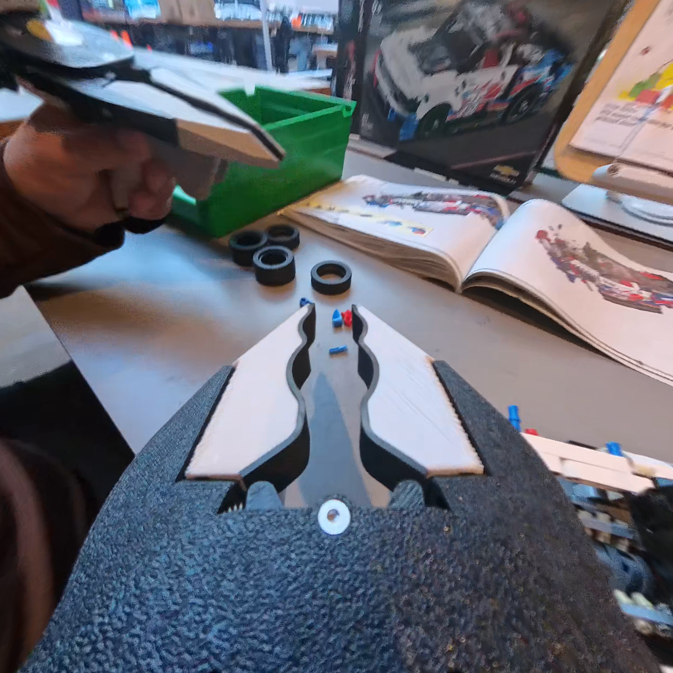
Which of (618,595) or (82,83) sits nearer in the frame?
(618,595)

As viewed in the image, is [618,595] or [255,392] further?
[618,595]

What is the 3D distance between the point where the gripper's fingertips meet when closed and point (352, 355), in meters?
0.093

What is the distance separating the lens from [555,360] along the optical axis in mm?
243

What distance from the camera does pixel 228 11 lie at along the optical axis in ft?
7.596

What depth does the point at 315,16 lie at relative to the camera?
3.450m

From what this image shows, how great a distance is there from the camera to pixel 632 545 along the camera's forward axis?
0.427 ft

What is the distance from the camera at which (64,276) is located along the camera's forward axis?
0.964 ft

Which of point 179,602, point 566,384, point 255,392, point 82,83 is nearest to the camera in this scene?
point 179,602

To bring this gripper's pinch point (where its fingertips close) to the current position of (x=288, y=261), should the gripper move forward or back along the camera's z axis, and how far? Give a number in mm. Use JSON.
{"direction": "forward", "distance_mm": 134}

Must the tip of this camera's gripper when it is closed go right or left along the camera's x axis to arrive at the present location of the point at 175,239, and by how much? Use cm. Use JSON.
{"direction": "left", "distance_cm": 19.8}

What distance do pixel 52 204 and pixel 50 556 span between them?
0.245 metres

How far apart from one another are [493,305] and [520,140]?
357mm

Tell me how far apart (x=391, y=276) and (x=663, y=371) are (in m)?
0.248

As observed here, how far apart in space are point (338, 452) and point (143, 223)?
0.839ft

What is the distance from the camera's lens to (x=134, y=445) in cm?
18.4

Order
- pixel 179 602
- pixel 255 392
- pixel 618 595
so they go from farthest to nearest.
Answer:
1. pixel 618 595
2. pixel 255 392
3. pixel 179 602

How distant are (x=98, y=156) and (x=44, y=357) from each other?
126.2 centimetres

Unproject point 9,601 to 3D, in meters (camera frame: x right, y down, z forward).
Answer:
(-0.178, 0.144, 0.154)

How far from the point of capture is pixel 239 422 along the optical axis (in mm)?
74

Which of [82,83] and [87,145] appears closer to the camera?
[82,83]

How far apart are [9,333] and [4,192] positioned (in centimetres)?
139.3

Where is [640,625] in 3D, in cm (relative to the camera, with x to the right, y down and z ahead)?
(11.8, 11.2, 11.0)

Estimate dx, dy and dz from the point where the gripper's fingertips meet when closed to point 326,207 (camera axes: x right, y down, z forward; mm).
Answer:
(-14, -160, 229)

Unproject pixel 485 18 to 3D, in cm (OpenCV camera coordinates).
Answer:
(22.0, -46.9, 41.6)

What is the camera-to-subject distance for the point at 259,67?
273.6cm

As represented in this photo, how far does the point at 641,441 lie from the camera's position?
198 mm
